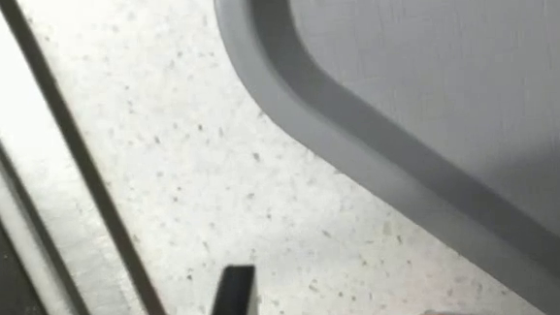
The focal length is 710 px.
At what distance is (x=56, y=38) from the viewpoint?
0.26 metres

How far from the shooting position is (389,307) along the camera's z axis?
0.25 metres

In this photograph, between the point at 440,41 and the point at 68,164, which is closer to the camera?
the point at 440,41

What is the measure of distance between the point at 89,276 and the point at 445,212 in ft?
0.46

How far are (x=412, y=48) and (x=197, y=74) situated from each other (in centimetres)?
7.3

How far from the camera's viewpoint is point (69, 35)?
0.834 ft

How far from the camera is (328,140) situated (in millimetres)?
222

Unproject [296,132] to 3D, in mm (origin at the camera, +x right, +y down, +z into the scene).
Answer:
(5, -8, 224)

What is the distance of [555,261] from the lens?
21.9cm

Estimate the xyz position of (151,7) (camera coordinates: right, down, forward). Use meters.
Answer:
(-0.043, -0.050, 0.245)

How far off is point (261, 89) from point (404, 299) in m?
0.09

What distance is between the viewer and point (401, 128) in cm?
23.1

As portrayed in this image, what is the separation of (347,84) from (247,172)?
0.05 metres

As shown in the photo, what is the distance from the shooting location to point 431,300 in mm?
244

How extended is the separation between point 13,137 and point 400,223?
0.14 metres

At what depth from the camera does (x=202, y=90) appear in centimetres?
24.7

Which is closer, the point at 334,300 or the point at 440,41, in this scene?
the point at 440,41

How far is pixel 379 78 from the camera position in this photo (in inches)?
9.03

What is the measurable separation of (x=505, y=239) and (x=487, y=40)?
0.205ft

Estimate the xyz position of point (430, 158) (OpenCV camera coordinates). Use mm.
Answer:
(49, 0, 227)
